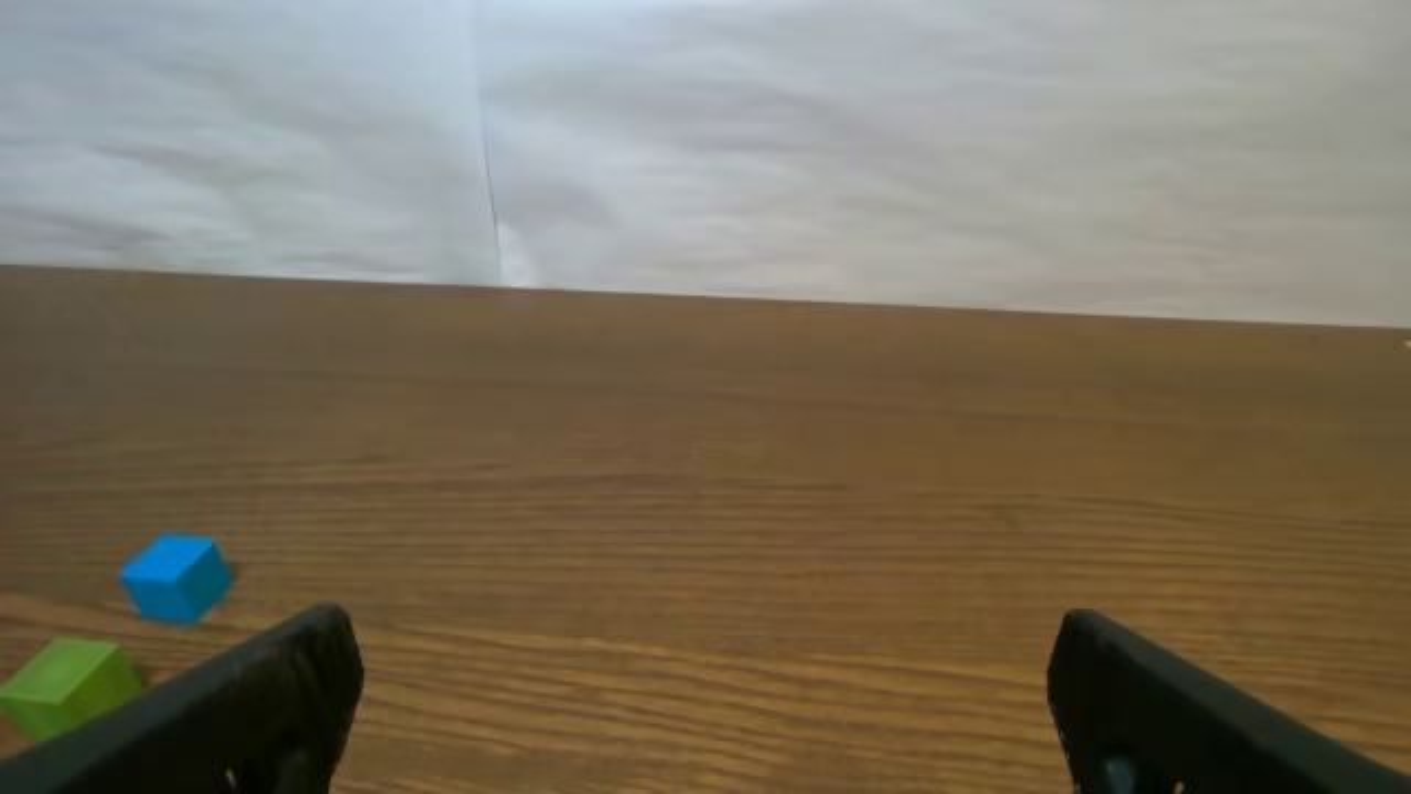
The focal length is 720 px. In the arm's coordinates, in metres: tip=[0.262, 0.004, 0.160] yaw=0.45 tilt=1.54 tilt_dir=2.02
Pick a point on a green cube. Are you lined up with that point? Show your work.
Green cube: at (65, 684)
Going straight down, the gripper lands: below the image
Error right in the image ≈ -0.229 m
Error up in the image ≈ 0.098 m
Image right, in the arm's axes = (cos(yaw), sin(yaw)) = (cos(0.45), sin(0.45)) = (0.900, 0.435)
Image up, in the arm's axes = (-sin(yaw), cos(yaw)) = (-0.435, 0.900)
Move = error right * image right + error up * image up = -0.229 * (0.900, 0.435) + 0.098 * (-0.435, 0.900) = (-0.249, -0.011) m
New position = tip + move = (0.262, 0.004) + (-0.249, -0.011) = (0.013, -0.007) m
Distance to move = sqrt((-0.249)^2 + (-0.011)^2) = 0.249 m
Lined up (within 0.02 m)? 0.249 >= 0.02, so no
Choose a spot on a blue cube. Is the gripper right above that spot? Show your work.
Blue cube: at (179, 576)
Going straight down, the gripper lands: below the image
Error right in the image ≈ -0.225 m
Error up in the image ≈ 0.153 m
Image right, in the arm's axes = (cos(yaw), sin(yaw)) = (cos(0.45), sin(0.45)) = (0.900, 0.435)
Image up, in the arm's axes = (-sin(yaw), cos(yaw)) = (-0.435, 0.900)
Move = error right * image right + error up * image up = -0.225 * (0.900, 0.435) + 0.153 * (-0.435, 0.900) = (-0.269, 0.040) m
New position = tip + move = (0.262, 0.004) + (-0.269, 0.040) = (-0.007, 0.044) m
Distance to move = sqrt((-0.269)^2 + 0.040^2) = 0.272 m
Lined up (within 0.02 m)? 0.272 >= 0.02, so no
